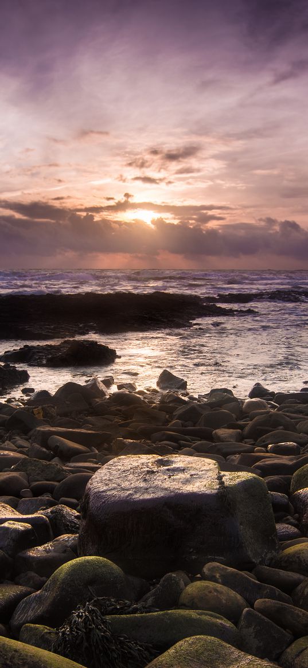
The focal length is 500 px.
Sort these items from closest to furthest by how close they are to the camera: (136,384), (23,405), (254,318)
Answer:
(23,405), (136,384), (254,318)

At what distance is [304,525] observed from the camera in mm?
3180

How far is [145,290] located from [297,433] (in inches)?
1289

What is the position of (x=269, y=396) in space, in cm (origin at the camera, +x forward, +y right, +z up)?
(768, 178, -96)

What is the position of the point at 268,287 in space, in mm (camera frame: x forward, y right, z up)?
(45250, 10318, 4200)

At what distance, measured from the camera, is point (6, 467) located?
4.50 meters

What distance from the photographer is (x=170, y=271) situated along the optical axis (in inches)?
3145

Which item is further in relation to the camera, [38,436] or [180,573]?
[38,436]

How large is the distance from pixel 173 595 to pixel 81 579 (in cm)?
44

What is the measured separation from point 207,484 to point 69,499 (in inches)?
51.7

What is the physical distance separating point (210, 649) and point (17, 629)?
941 mm

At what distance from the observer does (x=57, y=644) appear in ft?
6.60

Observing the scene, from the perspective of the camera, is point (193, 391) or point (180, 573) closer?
point (180, 573)

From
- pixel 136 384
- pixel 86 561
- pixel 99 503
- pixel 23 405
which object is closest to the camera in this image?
pixel 86 561

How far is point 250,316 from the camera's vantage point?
21938 millimetres

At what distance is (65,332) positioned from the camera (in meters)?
17.2

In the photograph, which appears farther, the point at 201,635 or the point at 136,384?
the point at 136,384

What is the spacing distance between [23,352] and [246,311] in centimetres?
1454

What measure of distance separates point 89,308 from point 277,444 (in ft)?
64.1

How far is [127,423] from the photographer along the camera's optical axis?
613 cm

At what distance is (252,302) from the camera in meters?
30.8

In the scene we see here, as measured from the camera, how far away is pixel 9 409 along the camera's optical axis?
693 centimetres

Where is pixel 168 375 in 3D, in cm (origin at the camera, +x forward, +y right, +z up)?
(871, 25, -72)
